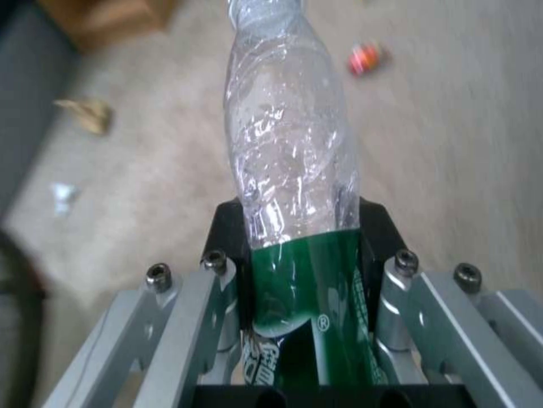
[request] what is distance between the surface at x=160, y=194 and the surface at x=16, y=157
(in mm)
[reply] 641 mm.
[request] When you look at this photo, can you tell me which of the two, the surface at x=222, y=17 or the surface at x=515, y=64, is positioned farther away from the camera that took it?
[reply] The surface at x=222, y=17.
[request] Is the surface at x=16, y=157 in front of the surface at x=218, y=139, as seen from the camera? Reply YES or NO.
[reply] NO.
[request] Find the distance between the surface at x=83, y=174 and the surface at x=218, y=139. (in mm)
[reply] 404 mm.
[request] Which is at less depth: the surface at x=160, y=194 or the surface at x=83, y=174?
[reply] The surface at x=160, y=194.
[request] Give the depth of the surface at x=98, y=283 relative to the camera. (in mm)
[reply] 534 mm.
